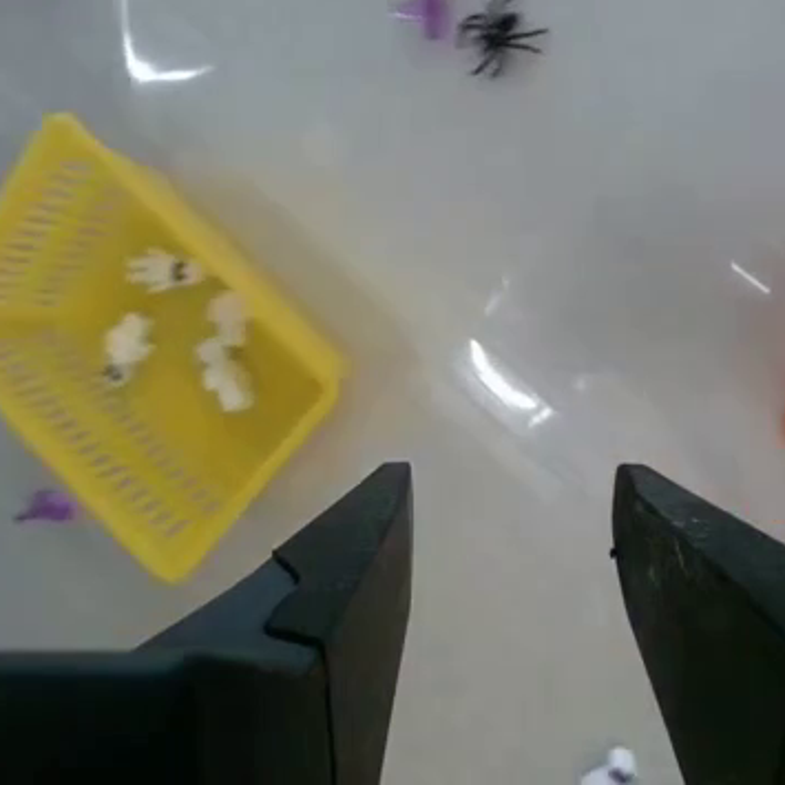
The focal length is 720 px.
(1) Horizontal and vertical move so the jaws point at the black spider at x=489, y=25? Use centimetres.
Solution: left 0.0 cm, then up 8.7 cm
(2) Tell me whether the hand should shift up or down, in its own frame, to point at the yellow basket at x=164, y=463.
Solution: down
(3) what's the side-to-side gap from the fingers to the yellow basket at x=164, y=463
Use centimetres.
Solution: left 14.3 cm
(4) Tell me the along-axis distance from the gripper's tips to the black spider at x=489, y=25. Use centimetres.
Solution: 21.1 cm
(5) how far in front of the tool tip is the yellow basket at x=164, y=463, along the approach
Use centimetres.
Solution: 19.1 cm
